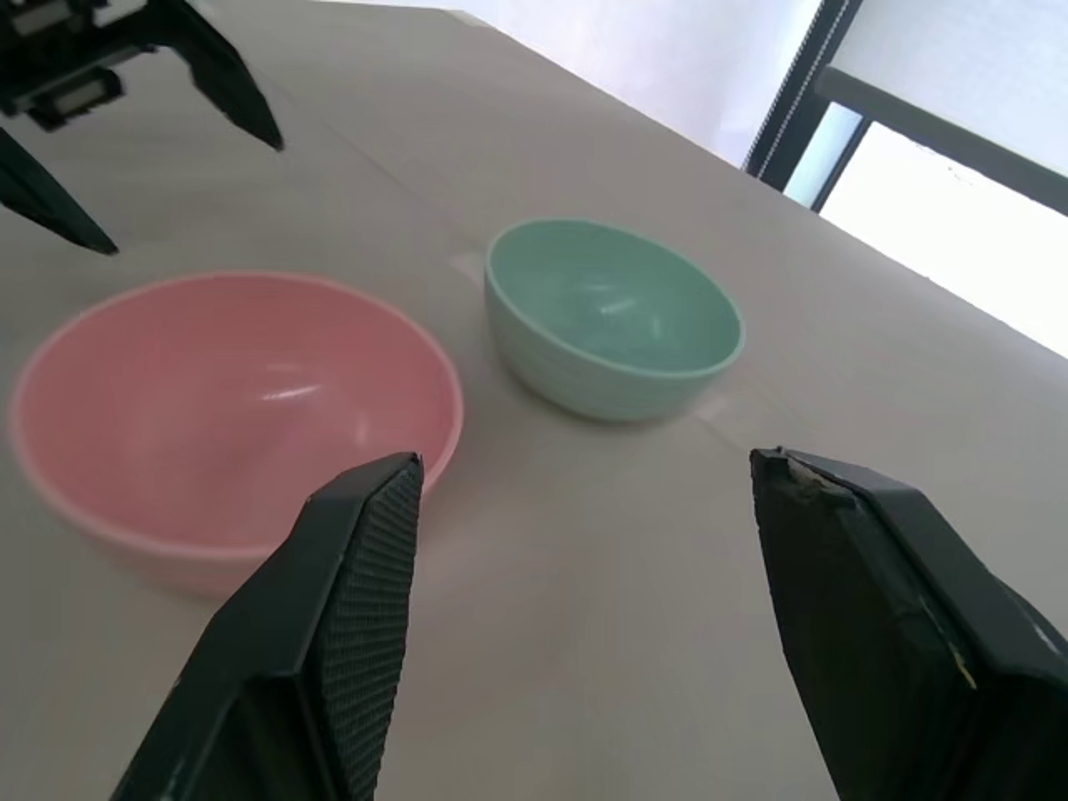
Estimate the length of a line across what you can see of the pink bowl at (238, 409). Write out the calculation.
Real size: about 13.2 cm
Endpoints: (55, 506), (410, 320)
Size in pixels = sqrt((410 - 55)^2 + (506 - 320)^2) = 401 px
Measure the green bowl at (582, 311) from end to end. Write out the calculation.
Real size: about 11.7 cm
Endpoints: (488, 269), (717, 373)
Size in pixels = sqrt((717 - 488)^2 + (373 - 269)^2) = 252 px
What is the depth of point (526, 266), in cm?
33.9
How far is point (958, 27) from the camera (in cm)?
79.4
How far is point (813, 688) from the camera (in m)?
0.077
